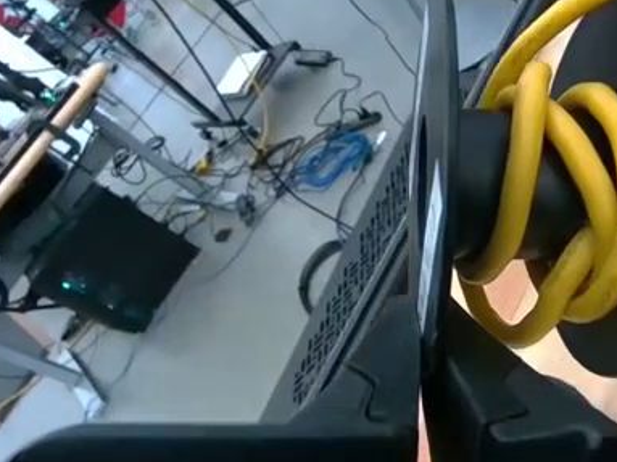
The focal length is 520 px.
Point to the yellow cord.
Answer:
(588, 176)

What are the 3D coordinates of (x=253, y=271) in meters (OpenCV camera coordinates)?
(-0.199, 0.151, 2.005)

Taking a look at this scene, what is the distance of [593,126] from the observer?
102 millimetres

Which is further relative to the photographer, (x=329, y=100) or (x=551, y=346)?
(x=329, y=100)

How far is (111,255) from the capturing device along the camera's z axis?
2.221 m

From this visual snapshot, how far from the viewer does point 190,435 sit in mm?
36

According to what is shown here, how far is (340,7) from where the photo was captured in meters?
2.895

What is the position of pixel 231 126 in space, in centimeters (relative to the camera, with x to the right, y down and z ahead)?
(-38.0, -52.8, 269.4)

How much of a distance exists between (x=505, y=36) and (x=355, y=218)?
52.78 inches

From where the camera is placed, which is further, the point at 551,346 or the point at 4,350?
the point at 4,350

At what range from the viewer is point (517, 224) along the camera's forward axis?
94 millimetres

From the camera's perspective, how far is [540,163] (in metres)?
0.098

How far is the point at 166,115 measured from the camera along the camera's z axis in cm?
349.9

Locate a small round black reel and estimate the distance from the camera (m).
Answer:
(564,208), 0.097 m

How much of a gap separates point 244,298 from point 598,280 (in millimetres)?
1888

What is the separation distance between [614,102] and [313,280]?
5.378 feet

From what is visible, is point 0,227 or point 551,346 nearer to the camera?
point 551,346

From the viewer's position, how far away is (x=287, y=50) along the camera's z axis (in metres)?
2.734

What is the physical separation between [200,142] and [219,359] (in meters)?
1.592
